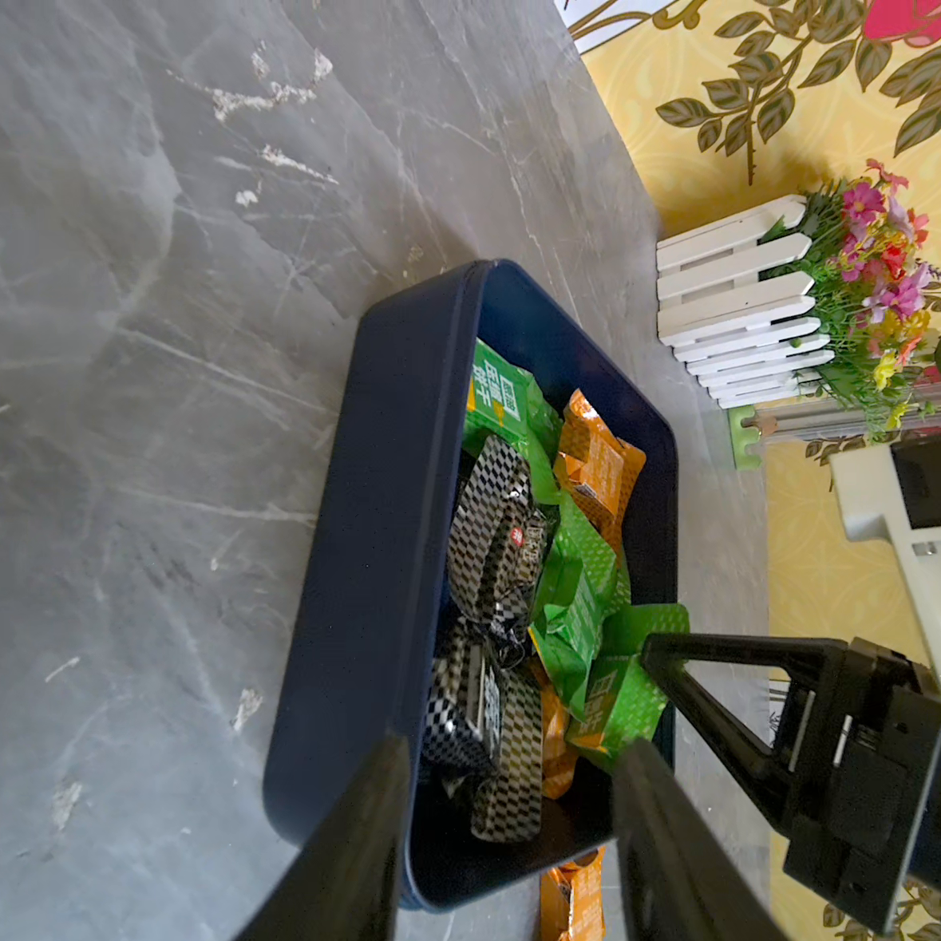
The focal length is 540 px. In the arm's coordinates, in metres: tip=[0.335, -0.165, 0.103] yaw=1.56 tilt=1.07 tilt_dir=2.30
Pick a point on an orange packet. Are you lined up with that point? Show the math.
Orange packet: at (571, 923)
Spot straight below the gripper: (222, 689)
Error right in the image ≈ 0.166 m
Error up in the image ≈ -0.126 m
Image right, in the arm's axes = (cos(yaw), sin(yaw)) = (cos(1.56), sin(1.56)) = (0.011, 1.000)
Image up, in the arm's axes = (-sin(yaw), cos(yaw)) = (-1.000, 0.011)
Move = error right × image right + error up × image up = 0.166 × (0.011, 1.000) + (-0.126) × (-1.000, 0.011) = (0.128, 0.165) m
New position = tip + move = (0.335, -0.165) + (0.128, 0.165) = (0.463, 0.000) m
Distance to move = √(0.128² + 0.165²) = 0.209 m
Lined up (within 0.02 m)? 0.209 ≥ 0.02, so no
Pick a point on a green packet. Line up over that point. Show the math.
Green packet: at (623, 706)
Spot straight below the gripper: (222, 689)
Error right in the image ≈ 0.156 m
Error up in the image ≈ -0.027 m
Image right, in the arm's axes = (cos(yaw), sin(yaw)) = (cos(1.56), sin(1.56)) = (0.011, 1.000)
Image up, in the arm's axes = (-sin(yaw), cos(yaw)) = (-1.000, 0.011)
Move = error right × image right + error up × image up = 0.156 × (0.011, 1.000) + (-0.027) × (-1.000, 0.011) = (0.029, 0.156) m
New position = tip + move = (0.335, -0.165) + (0.029, 0.156) = (0.364, -0.009) m
Distance to move = √(0.029² + 0.156²) = 0.159 m
Lined up to begin with (within 0.02 m)? 0.159 ≥ 0.02, so no
